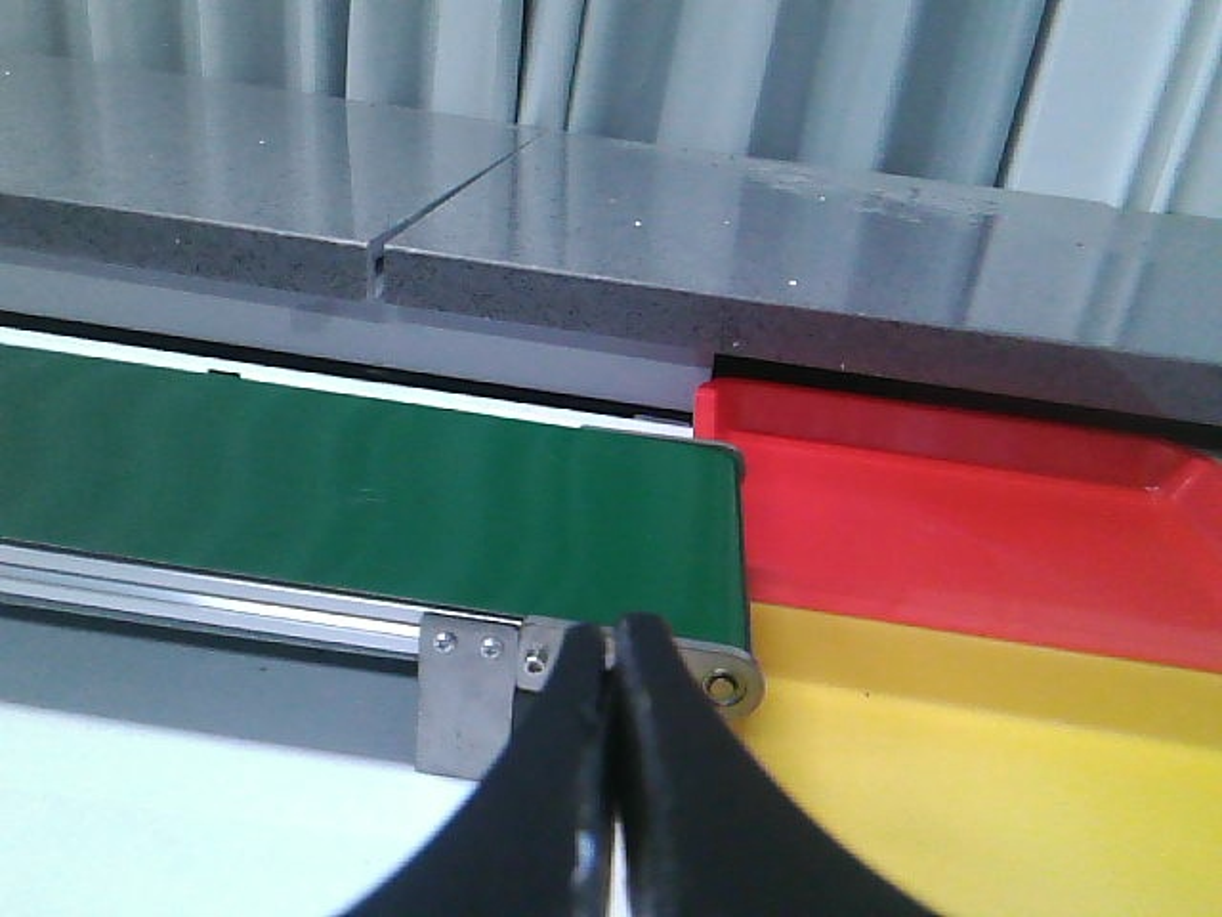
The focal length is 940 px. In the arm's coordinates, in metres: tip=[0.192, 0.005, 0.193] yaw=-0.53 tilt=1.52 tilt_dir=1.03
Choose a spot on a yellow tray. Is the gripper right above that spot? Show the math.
Yellow tray: at (993, 767)
Spot straight below the gripper: below the picture
Gap right in the picture ≈ 0.163 m
Gap up in the picture ≈ 0.191 m
Picture right, in the arm's axes = (cos(yaw), sin(yaw)) = (cos(-0.53), sin(-0.53)) = (0.863, -0.506)
Picture up, in the arm's axes = (-sin(yaw), cos(yaw)) = (0.506, 0.863)
Move = gap right · picture right + gap up · picture up = 0.163 · (0.863, -0.506) + 0.191 · (0.506, 0.863) = (0.237, 0.082) m
Goal = tip + move = (0.192, 0.005) + (0.237, 0.082) = (0.429, 0.087) m
Length of the move = √(0.237² + 0.082²) = 0.251 m
Lined up (within 0.02 m)? 0.251 ≥ 0.02, so no
